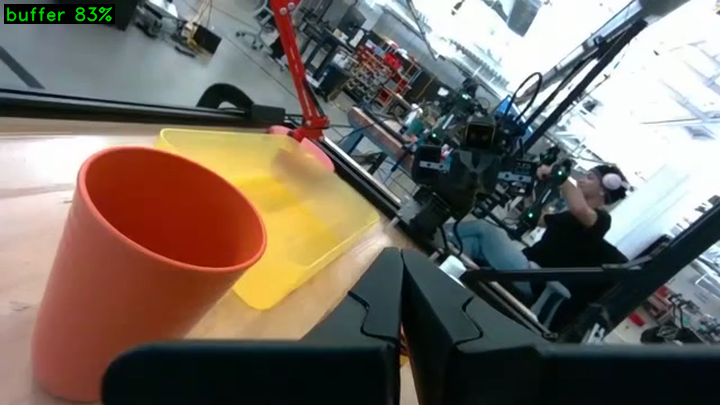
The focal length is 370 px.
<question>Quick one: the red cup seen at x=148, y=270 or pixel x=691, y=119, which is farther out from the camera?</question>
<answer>pixel x=691, y=119</answer>
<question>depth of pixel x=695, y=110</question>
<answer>around 3.72 metres</answer>
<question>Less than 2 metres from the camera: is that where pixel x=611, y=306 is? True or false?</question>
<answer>true</answer>
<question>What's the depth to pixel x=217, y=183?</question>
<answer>around 0.22 metres</answer>
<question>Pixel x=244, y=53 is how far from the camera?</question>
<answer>around 4.87 metres</answer>
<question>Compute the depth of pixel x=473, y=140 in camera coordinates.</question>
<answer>around 0.59 metres</answer>
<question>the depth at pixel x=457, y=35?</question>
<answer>around 4.38 metres</answer>
